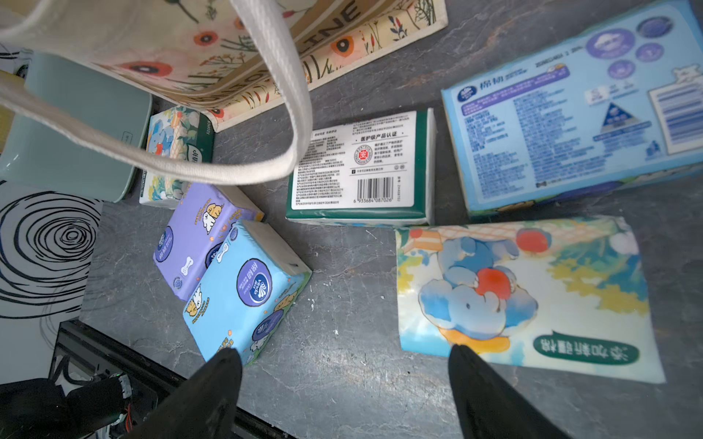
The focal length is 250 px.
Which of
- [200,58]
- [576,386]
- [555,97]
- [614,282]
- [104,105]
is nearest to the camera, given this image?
[614,282]

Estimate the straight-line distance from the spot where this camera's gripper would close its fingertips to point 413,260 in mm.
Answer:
109

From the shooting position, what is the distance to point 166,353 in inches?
15.41

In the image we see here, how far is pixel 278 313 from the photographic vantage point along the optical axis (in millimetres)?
278

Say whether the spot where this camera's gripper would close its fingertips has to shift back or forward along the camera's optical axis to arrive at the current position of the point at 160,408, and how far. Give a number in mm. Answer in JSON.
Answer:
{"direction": "back", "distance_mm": 29}

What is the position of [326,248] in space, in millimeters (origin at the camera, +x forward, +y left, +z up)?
(293, 21, -33)

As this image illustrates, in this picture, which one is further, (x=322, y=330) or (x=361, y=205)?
(x=322, y=330)

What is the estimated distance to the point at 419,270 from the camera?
185 mm

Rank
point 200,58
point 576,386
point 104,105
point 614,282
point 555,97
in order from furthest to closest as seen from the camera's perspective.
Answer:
1. point 104,105
2. point 200,58
3. point 576,386
4. point 555,97
5. point 614,282

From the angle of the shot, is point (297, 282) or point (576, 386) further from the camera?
point (297, 282)

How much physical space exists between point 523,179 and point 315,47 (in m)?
0.270

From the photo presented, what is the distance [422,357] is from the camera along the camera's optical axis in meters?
0.231

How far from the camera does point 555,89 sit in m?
0.161

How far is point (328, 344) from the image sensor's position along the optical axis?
0.896 feet

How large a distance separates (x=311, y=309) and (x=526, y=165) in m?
0.243

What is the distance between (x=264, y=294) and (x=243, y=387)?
154 mm

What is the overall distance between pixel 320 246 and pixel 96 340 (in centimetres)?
53.9

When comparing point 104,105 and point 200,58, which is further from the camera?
point 104,105

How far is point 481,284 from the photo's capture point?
16.6 cm

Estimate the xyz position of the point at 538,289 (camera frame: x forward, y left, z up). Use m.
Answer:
(0.153, -0.121, -0.041)

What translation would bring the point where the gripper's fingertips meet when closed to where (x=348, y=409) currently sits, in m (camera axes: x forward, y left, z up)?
(0.158, -0.003, -0.133)

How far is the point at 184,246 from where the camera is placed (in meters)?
0.312

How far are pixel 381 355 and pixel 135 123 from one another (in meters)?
0.582

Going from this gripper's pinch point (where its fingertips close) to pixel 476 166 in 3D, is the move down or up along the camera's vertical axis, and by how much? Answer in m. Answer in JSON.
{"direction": "up", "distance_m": 0.086}

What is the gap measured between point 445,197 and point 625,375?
0.514 ft

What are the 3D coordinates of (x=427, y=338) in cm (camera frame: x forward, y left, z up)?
(17.8, -6.1, -8.1)

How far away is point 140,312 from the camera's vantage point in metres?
0.438
